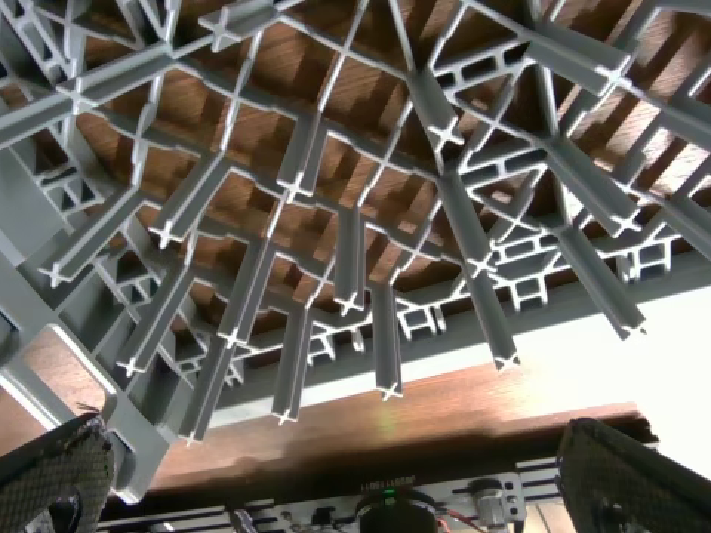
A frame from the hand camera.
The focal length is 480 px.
Question: So how far away from us is the surface at 568,206 in this picture? A rough figure will do. Use a full sentence.
Answer: The camera is separated from the surface at 568,206 by 253 mm.

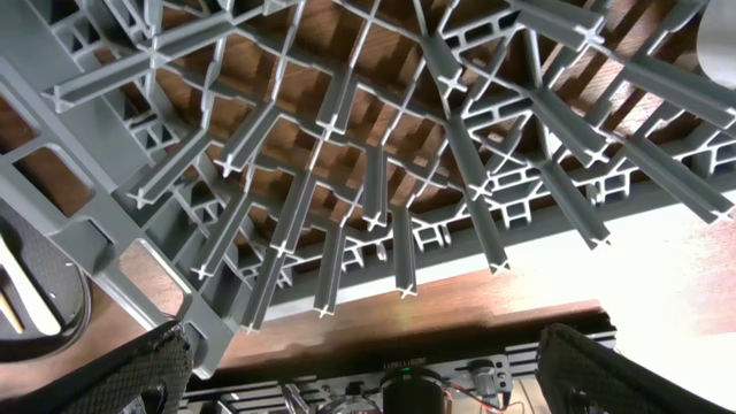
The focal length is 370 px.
Question: So how far away from us is the surface at 51,289 in this picture? A rough figure will do. Use a full sentence.
Answer: The camera is separated from the surface at 51,289 by 366 mm.

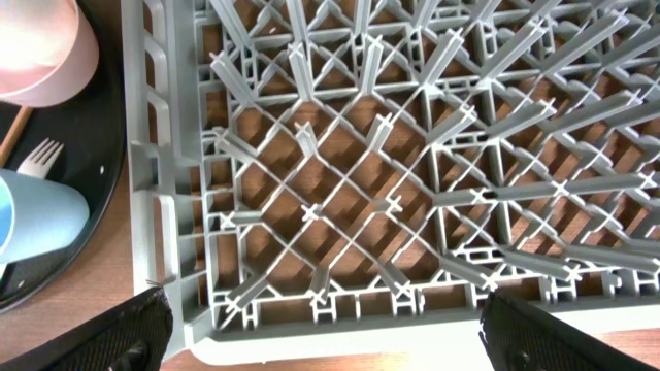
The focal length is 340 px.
Question: So how far away from us is the surface at 350,121 in this picture? A rough figure will do. Use a full sentence.
Answer: The camera is separated from the surface at 350,121 by 307 mm.

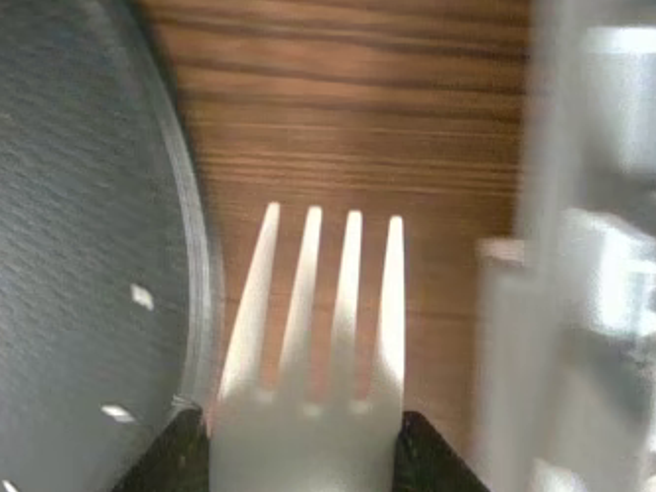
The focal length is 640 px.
Question: So how far away from us is the surface at 623,152 in this picture? A rough figure will do. Use a full sentence.
Answer: The camera is separated from the surface at 623,152 by 139 mm.

